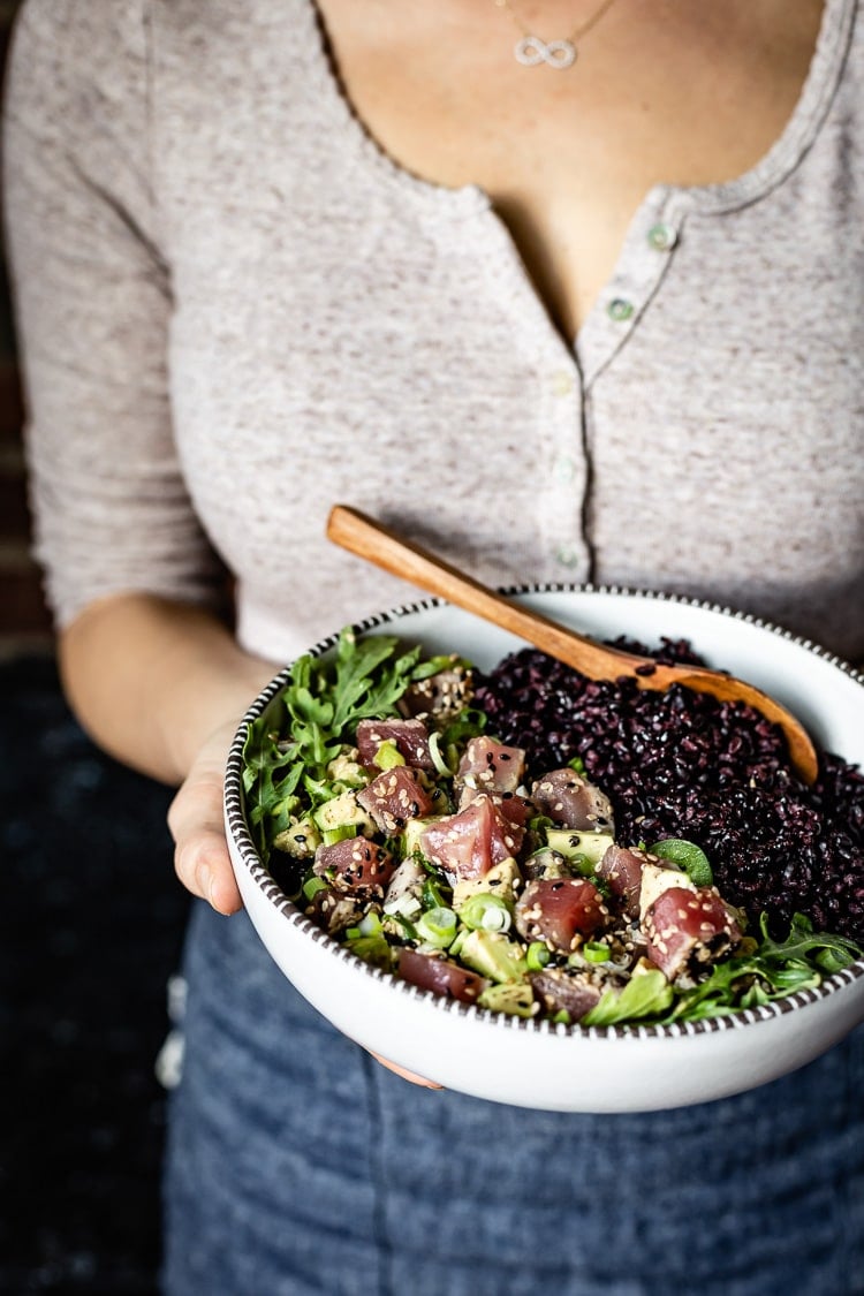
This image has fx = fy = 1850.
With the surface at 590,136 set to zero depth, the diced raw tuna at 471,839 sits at -13 centimeters.
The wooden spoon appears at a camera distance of 67 centimeters.
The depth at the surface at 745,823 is 62 centimeters.
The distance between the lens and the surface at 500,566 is 74 centimeters.
